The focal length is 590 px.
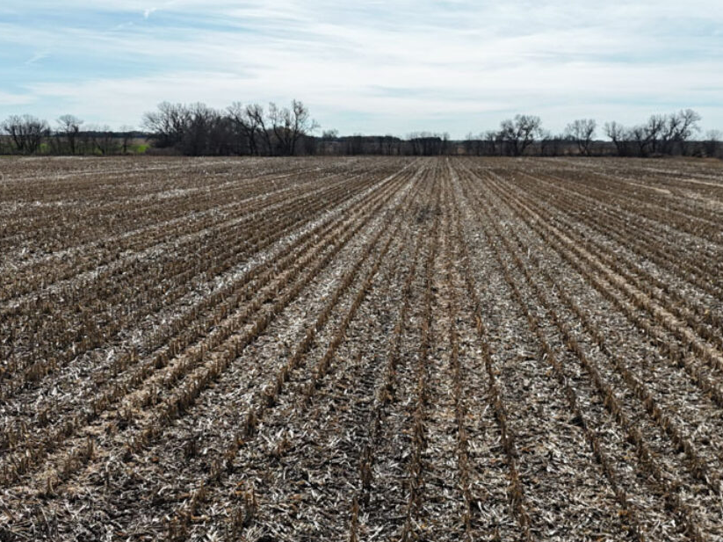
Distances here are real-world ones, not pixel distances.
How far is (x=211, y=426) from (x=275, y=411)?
0.76 meters

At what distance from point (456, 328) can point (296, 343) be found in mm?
2778

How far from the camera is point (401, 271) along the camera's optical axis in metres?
14.9

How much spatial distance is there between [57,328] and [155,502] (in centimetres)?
593

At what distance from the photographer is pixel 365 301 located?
12.2 metres

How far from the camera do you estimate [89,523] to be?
524 centimetres

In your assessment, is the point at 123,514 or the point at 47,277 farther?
the point at 47,277

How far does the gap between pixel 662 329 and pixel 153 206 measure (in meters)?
23.9

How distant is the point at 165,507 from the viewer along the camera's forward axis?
5.43 m

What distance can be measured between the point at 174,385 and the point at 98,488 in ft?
7.82

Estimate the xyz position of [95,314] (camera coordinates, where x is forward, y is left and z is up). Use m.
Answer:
(11.14, 4.73, -0.79)

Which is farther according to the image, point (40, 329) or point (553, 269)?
point (553, 269)

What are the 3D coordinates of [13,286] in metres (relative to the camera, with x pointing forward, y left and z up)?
(13.16, 7.23, -0.33)

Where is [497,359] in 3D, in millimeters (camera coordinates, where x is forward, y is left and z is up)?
(8741, -2068, -1335)

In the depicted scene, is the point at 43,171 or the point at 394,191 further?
the point at 43,171

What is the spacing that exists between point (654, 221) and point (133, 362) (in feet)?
67.6

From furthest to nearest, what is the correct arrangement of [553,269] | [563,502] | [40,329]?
[553,269] > [40,329] > [563,502]

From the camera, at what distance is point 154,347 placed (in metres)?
9.51

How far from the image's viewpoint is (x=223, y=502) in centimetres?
548

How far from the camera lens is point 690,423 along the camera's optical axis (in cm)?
652

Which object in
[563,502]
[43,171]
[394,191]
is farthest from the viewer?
[43,171]

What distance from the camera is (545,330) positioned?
1001cm

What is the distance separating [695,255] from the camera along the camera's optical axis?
15993mm
